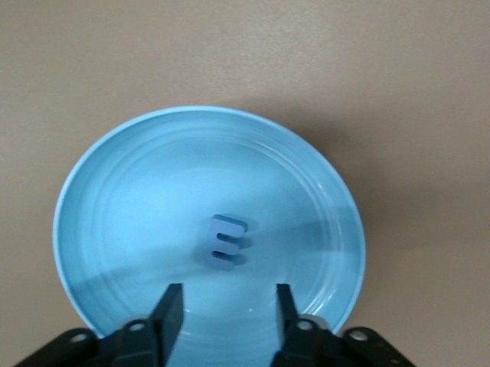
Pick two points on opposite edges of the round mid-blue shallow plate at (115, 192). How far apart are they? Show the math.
Actual span ≈ 19.1 cm
Edge pixels: (53, 236), (364, 236)
Span in pixels = 364 - 53 = 311 px
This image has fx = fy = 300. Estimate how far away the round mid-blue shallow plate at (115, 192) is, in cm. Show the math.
Distance from the camera = focal length * actual span / span in pixels = 300 * 19.1 / 311 = 18.4 cm
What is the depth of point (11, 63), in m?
0.181
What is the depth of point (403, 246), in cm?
20.4
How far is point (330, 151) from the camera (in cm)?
18.8
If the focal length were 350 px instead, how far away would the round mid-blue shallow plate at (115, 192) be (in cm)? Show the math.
Distance from the camera = focal length * actual span / span in pixels = 350 * 19.1 / 311 = 21.5 cm
